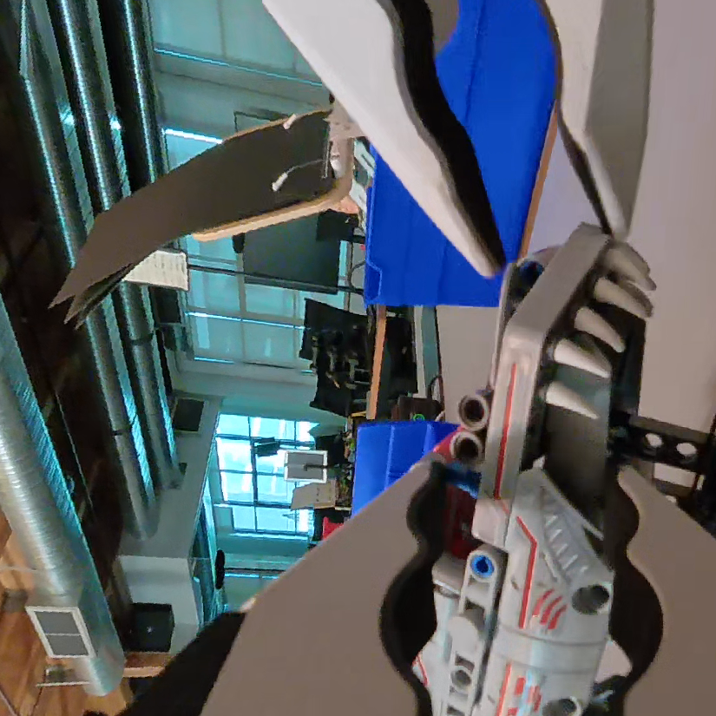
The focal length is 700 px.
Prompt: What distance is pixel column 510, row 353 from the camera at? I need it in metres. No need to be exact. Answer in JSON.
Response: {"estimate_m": 0.13}

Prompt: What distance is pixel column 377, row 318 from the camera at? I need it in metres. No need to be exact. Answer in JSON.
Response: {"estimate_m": 3.25}

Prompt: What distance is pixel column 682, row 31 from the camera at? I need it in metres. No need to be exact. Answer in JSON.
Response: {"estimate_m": 0.28}

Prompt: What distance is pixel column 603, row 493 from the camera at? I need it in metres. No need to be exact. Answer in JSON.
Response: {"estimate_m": 0.13}

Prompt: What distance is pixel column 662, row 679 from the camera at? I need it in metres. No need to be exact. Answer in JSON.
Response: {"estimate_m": 0.07}

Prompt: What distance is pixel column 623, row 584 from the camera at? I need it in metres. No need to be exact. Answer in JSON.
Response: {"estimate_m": 0.09}

